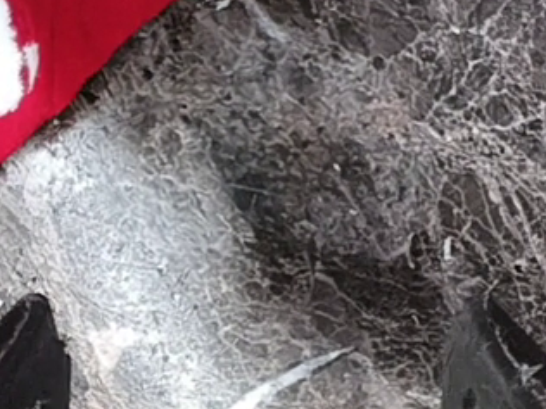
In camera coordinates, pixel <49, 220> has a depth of 16 centimetres.
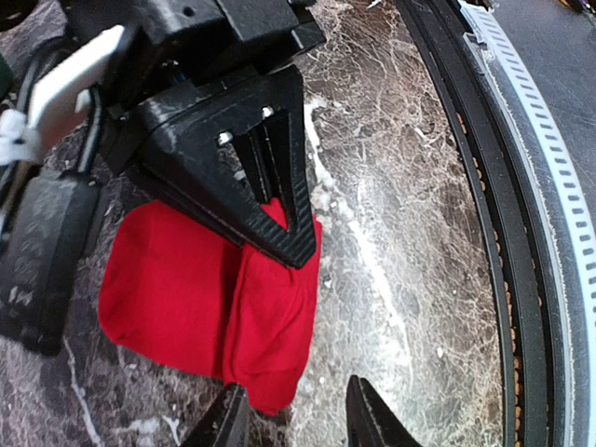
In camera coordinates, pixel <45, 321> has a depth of 6 centimetres.
